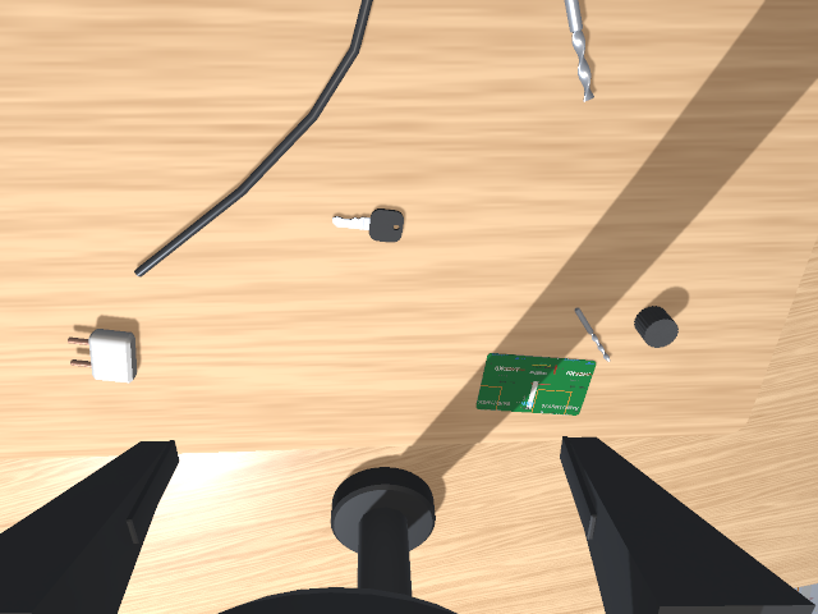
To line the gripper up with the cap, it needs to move 18.5cm right.
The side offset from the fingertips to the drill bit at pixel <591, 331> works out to 14.5cm right.
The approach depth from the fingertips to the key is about 25.8cm.
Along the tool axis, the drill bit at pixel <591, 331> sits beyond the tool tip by 26.8cm.
